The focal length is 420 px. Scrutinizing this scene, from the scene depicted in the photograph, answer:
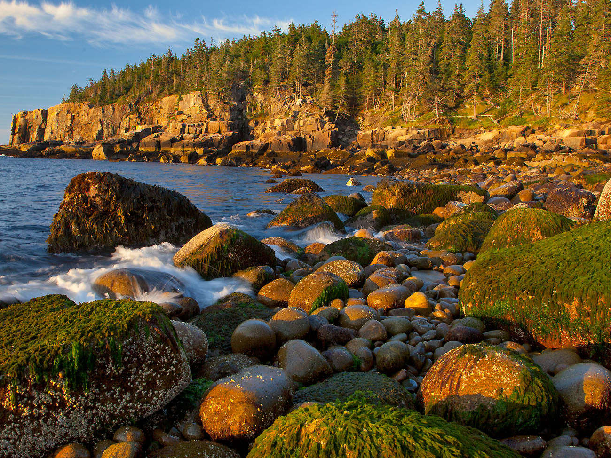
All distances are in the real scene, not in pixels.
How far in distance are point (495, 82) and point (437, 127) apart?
15.2m

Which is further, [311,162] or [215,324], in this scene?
[311,162]

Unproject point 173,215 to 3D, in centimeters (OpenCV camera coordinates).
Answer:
(-300, -31, 924)

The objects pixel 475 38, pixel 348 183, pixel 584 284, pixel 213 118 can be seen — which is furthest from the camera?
pixel 213 118

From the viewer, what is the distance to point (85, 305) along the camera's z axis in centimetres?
321

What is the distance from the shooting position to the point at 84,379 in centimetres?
250

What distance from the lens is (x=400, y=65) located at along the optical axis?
70.0 metres

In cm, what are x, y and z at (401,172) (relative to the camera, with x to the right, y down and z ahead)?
(771, -458, 3471)

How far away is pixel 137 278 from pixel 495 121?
56.2 m

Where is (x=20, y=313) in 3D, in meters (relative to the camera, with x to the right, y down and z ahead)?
(-2.49, 0.74, 3.44)

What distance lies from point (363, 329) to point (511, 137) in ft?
149

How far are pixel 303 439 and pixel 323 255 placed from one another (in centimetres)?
572

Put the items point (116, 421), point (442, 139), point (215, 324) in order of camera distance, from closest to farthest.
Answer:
point (116, 421) < point (215, 324) < point (442, 139)

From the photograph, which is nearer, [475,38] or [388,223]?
[388,223]

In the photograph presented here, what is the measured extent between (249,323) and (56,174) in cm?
3847

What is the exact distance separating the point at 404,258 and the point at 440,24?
258 ft

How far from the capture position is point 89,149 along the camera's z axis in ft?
250

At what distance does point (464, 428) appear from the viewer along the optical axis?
232 centimetres

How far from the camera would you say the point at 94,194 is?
862 centimetres

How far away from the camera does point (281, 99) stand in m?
73.5

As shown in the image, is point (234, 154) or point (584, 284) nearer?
point (584, 284)

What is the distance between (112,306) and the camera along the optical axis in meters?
3.01

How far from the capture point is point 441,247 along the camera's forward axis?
8319 millimetres
